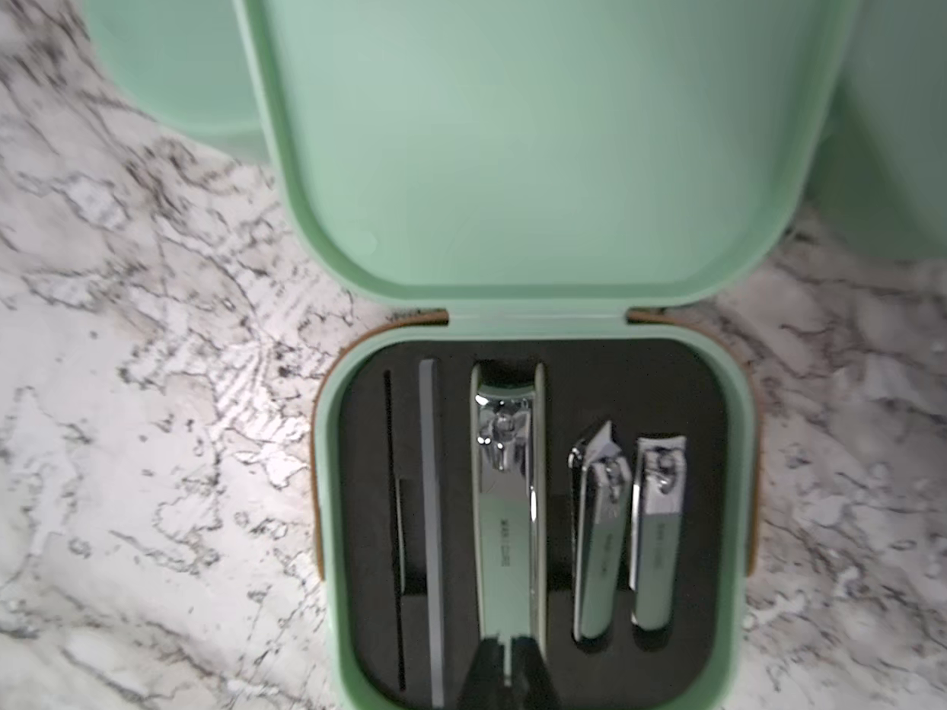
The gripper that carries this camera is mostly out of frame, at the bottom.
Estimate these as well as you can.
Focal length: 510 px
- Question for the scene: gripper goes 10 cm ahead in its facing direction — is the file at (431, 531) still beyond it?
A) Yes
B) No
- B
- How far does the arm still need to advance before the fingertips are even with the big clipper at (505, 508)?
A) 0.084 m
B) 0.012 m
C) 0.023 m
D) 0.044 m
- D
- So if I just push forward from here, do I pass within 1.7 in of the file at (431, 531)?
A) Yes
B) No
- A
